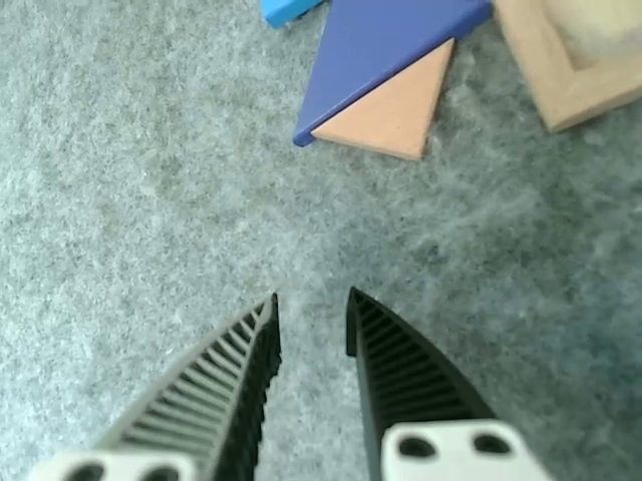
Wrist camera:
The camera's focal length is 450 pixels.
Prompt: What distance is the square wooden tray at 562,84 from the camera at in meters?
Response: Roughly 0.113 m.

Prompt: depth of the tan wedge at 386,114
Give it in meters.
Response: Roughly 0.132 m.

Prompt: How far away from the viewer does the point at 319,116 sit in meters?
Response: Roughly 0.140 m.

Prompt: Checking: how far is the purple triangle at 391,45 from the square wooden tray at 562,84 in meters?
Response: Roughly 0.047 m.

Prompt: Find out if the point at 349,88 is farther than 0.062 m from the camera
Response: Yes.

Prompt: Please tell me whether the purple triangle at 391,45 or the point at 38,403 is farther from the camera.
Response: The point at 38,403.

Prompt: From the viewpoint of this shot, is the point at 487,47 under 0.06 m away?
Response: No.

